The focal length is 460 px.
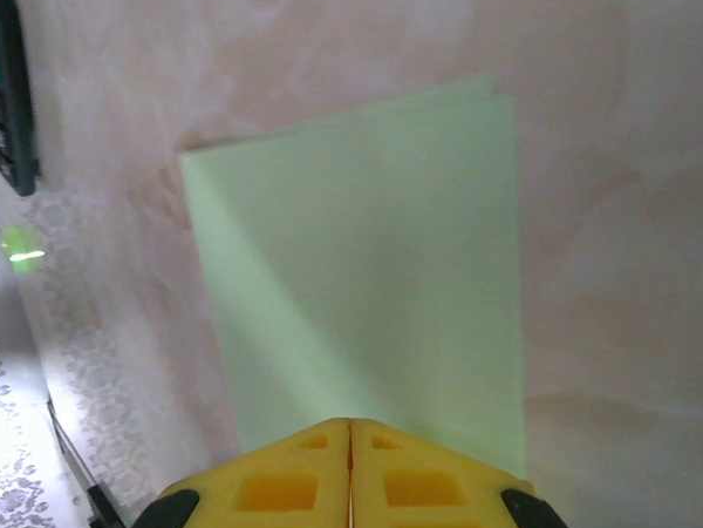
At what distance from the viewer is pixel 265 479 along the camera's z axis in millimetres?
70

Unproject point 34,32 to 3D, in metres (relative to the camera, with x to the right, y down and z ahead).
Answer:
(-0.150, -0.109, 0.216)

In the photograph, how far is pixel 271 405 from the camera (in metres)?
0.125

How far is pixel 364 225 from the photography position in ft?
0.284

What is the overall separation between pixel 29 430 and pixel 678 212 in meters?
0.753

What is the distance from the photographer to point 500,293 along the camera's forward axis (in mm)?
69

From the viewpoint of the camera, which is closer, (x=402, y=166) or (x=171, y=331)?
(x=402, y=166)

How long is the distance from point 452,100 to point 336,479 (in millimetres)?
57

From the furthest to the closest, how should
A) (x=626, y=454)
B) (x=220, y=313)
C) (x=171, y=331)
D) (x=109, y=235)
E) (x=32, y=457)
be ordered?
1. (x=32, y=457)
2. (x=109, y=235)
3. (x=171, y=331)
4. (x=220, y=313)
5. (x=626, y=454)

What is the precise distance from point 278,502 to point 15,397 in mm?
677

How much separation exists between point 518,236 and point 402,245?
22 mm

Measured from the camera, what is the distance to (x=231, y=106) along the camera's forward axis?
109 mm

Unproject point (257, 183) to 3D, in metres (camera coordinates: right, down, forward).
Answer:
(-0.022, -0.019, 0.110)

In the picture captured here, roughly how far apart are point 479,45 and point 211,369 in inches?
5.31

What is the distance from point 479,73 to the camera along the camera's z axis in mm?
63

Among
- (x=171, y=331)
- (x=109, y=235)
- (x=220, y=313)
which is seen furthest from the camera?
(x=109, y=235)

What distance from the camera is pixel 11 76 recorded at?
0.780 feet

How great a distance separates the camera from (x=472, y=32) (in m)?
0.062

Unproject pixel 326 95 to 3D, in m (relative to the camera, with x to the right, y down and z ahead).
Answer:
(-0.005, -0.031, 0.086)

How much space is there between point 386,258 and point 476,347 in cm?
2.2

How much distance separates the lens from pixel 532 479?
73 mm

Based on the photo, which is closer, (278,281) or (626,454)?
(626,454)

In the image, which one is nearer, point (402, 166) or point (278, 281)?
point (402, 166)
